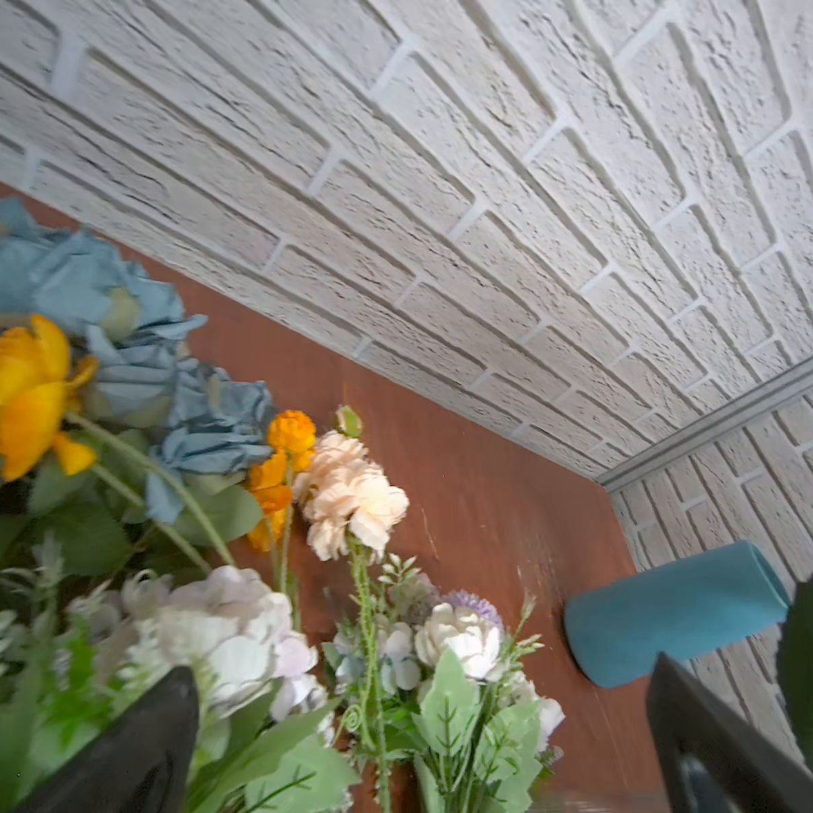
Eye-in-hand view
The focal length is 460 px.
Q1. If a person described the green stem located at (91, 427) as being to the left of the white bloom located at (457, 631) here, did they make an error?
A1. no

Q2. If the green stem located at (91, 427) should be pushed away from the white bloom located at (457, 631), do the fingers go on its right or left side in the camera image?
A2. right

